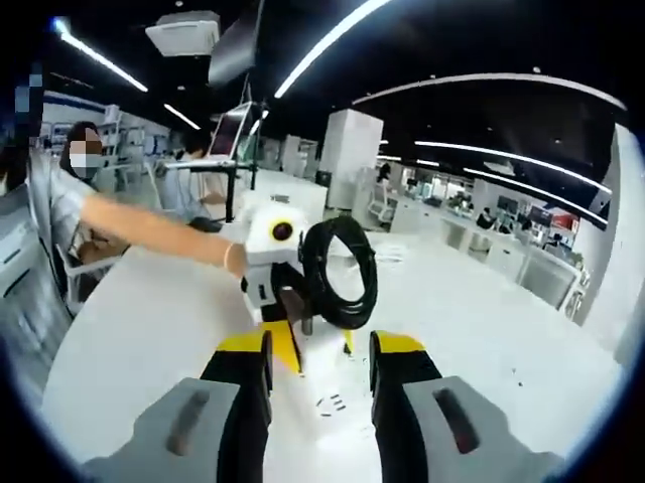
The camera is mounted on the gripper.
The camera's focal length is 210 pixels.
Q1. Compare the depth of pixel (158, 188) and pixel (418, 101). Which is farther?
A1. It's pixel (418, 101).

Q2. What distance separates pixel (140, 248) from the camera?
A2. Roughly 341 mm from the viewpoint.

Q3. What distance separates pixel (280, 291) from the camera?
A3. Estimated at 201 mm.

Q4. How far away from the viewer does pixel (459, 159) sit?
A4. It's roughly 4242 mm from the lens.

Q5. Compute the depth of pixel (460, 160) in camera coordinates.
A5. That's 4248 mm.

